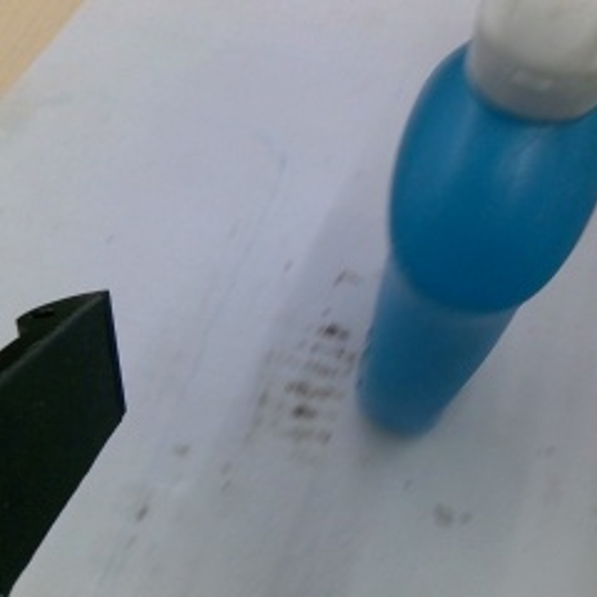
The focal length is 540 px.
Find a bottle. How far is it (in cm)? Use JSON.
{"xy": [501, 165], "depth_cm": 12.5}
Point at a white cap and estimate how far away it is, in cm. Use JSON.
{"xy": [550, 46], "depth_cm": 10.8}
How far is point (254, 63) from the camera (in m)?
0.376
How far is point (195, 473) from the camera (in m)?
0.252
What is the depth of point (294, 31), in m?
0.391
